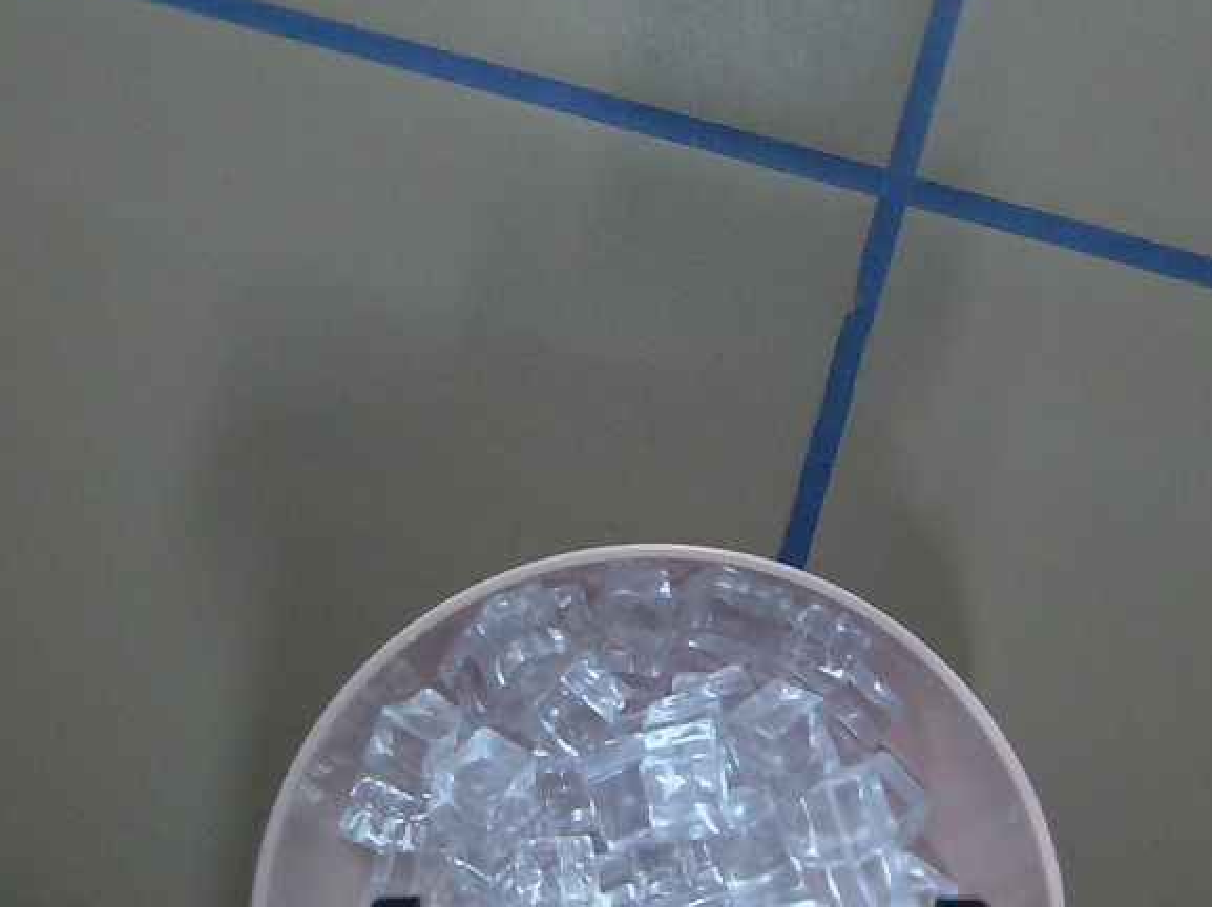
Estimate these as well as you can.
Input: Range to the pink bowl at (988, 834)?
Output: About 10.3 inches
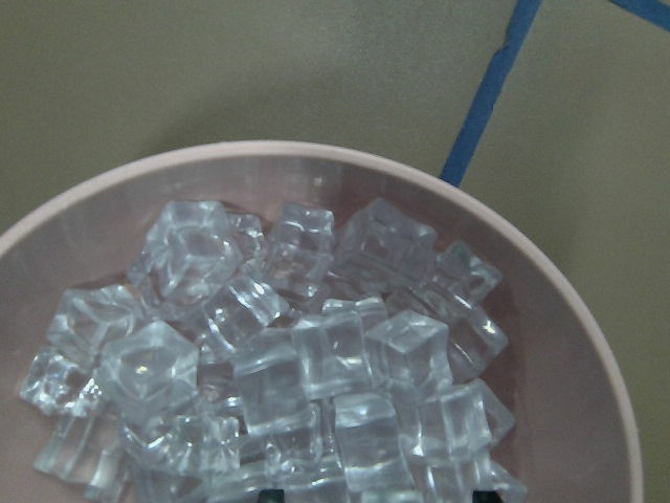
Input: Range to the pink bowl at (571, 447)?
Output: About 6.0 inches
